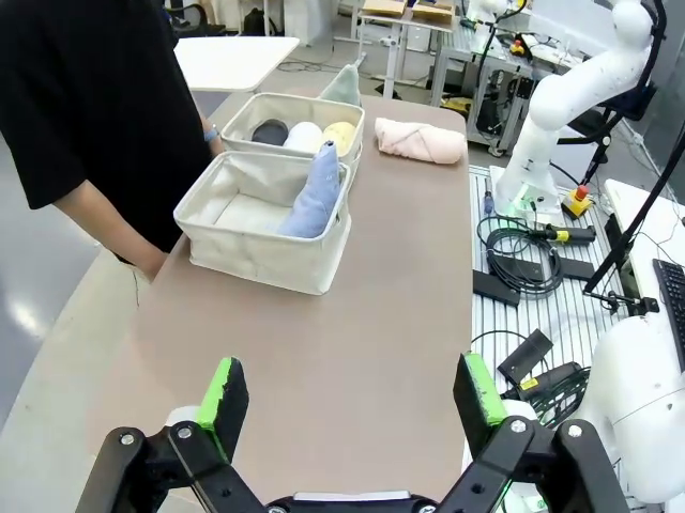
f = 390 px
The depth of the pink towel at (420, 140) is 929 mm.
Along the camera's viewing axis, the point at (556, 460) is 91 mm out.
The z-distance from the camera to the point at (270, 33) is 3897 mm.
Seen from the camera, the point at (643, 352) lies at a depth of 367 mm.
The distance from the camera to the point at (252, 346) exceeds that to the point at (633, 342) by 231 mm.
